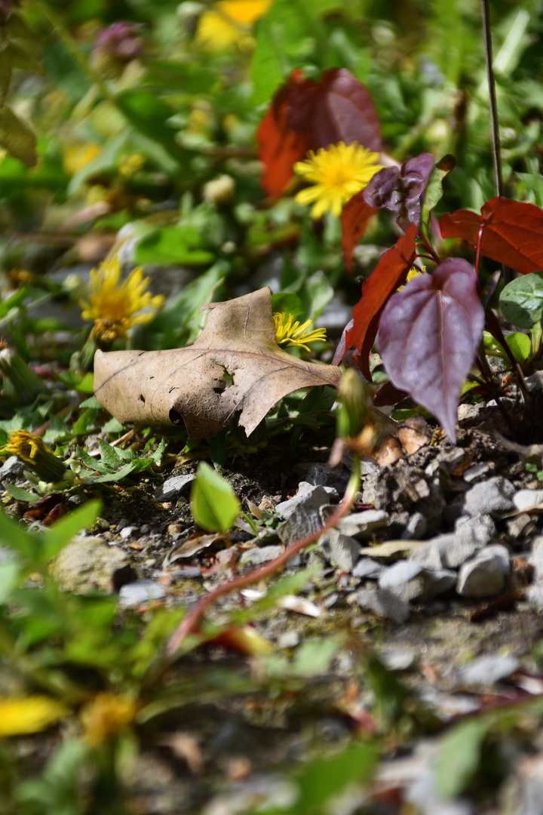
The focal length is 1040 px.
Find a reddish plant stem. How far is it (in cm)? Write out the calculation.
Location: (264, 569)
Opposite edges: (166, 649), (358, 486)
Size in the image = √((358 - 166)² + (649 - 486)²) = 252 px
Actual size ≈ 6.7 cm
Distance = focal length · actual size / size in the image = 1040 · 6.7 / 252 = 27.7 cm
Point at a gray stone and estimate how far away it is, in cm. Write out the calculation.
Location: (91, 567)
Opposite edges: (53, 566), (131, 567)
Size in the image = √((131 - 53)² + (567 - 566)²) = 78 px
Actual size ≈ 2.3 cm
Distance = focal length · actual size / size in the image = 1040 · 2.3 / 78 = 30.7 cm
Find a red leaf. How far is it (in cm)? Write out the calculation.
Location: (433, 337)
Opposite edges: (427, 409), (444, 261)
Size in the image = √((444 - 427)² + (409 - 261)²) = 149 px
Actual size ≈ 4.4 cm
Distance = focal length · actual size / size in the image = 1040 · 4.4 / 149 = 30.7 cm
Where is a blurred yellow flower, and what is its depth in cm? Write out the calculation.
Location: (335, 176)
Opposite edges: (297, 203), (370, 151)
Size in the image = √((370 - 297)² + (203 - 151)²) = 90 px
Actual size ≈ 3.7 cm
Distance = focal length · actual size / size in the image = 1040 · 3.7 / 90 = 42.8 cm
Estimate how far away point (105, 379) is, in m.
0.371
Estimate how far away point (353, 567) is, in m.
0.307
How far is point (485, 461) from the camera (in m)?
0.331
